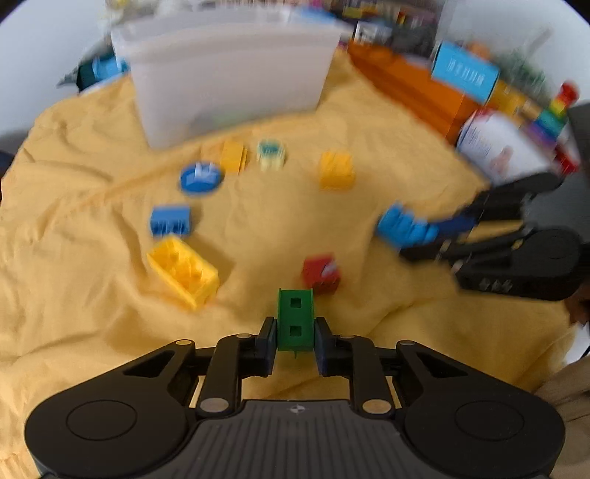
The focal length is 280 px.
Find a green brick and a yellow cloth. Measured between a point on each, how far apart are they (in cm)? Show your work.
Green brick: at (295, 316), depth ≈ 14.5 cm
Yellow cloth: at (92, 313), depth ≈ 15.2 cm
Gap in the image plane ≈ 14.2 cm
Depth gap = 15.2 - 14.5 = 0.7 cm
Distance = √(gap in the image plane² + depth gap²) = √(14.2² + 0.7²) = 14.2 cm
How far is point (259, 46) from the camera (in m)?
0.218
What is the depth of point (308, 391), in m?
0.149
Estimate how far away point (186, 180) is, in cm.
22.7
